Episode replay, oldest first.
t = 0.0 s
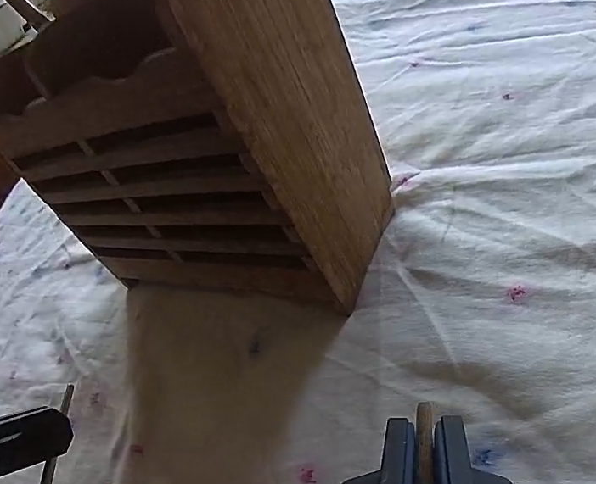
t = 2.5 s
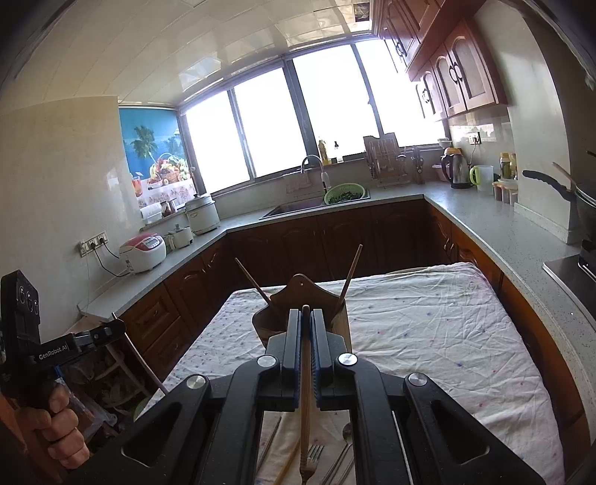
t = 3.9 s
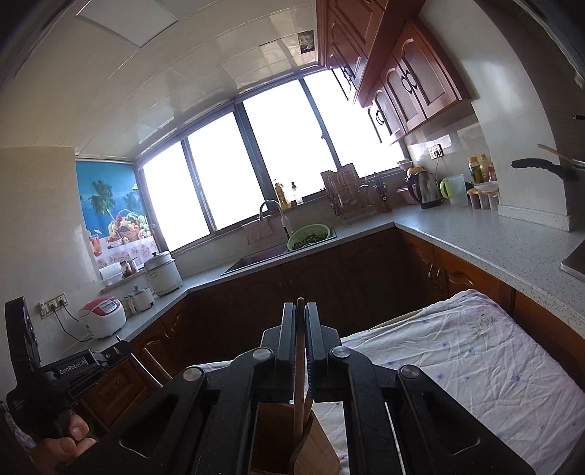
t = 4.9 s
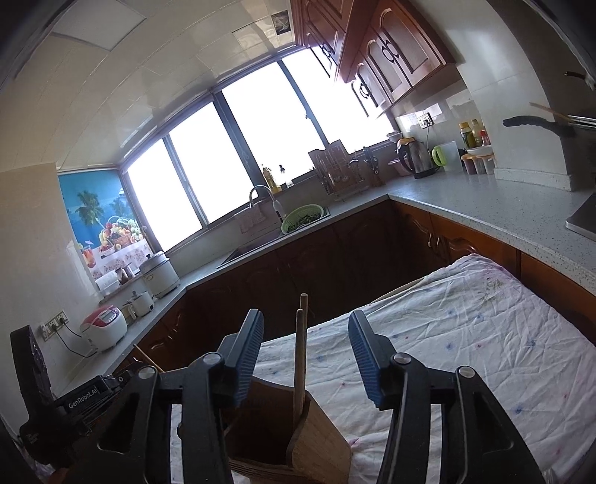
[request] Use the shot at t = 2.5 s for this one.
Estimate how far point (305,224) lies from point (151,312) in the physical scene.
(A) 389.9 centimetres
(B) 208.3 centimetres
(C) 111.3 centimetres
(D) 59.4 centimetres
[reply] C
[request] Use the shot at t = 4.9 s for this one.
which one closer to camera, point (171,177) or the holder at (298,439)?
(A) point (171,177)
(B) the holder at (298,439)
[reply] B
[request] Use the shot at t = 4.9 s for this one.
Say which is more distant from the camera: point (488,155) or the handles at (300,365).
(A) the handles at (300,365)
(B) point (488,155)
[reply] B
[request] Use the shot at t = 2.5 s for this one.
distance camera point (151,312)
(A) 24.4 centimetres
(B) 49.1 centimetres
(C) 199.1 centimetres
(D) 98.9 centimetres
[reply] D
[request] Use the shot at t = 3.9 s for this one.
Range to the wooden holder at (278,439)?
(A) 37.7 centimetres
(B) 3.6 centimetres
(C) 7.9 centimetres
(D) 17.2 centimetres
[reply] D
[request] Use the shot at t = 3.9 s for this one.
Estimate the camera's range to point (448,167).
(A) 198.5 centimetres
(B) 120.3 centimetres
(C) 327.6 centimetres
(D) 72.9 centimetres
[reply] B
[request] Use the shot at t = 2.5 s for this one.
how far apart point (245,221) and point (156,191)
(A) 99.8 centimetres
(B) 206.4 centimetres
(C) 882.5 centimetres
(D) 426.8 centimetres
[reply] A
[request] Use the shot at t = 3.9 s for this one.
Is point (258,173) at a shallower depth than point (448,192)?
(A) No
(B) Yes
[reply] A
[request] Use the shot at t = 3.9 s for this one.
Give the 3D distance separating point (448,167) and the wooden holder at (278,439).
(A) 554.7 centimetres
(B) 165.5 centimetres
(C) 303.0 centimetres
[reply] B
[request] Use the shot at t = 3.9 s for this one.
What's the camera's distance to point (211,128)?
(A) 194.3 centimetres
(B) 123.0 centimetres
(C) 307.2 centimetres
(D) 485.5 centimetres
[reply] A
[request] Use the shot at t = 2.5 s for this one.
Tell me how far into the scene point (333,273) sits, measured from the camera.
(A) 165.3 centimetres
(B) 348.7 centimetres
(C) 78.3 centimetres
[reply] A
